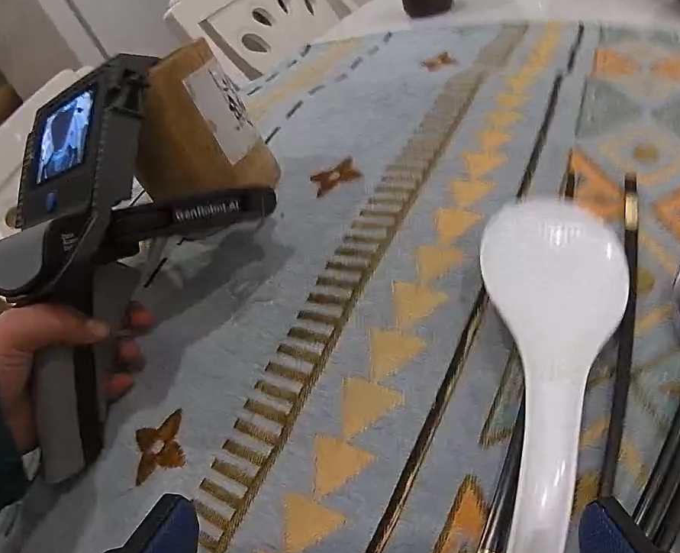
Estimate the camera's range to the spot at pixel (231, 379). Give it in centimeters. 22.6 centimeters.
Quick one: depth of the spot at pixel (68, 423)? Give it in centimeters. 21.9 centimeters.
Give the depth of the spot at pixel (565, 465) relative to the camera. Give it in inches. 4.9 inches.
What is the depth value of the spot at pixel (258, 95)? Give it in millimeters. 511 millimeters.
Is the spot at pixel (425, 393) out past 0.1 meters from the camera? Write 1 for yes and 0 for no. 1
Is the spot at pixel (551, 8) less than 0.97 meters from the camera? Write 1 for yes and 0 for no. 1
